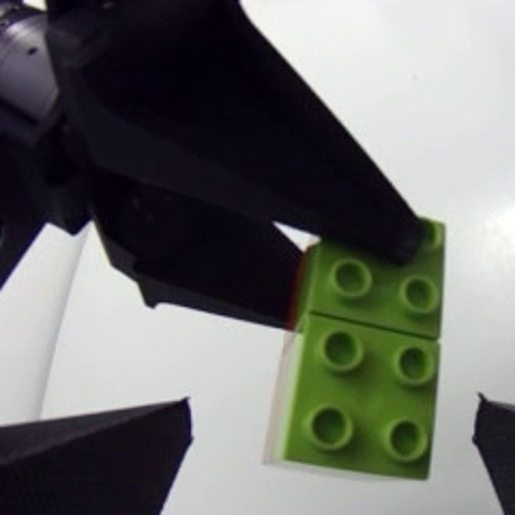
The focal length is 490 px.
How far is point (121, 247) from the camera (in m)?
0.156
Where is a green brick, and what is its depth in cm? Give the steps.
Location: (378, 292)
Endpoints: (305, 262), (443, 281)
Size in pixels = sqrt((443 - 305)^2 + (281 - 262)^2) = 139 px
Actual size: about 3.2 cm
Depth = focal length * actual size / size in pixels = 490 * 3.2 / 139 = 11.3 cm
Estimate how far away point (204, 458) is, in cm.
34.8
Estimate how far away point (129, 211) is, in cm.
15.4
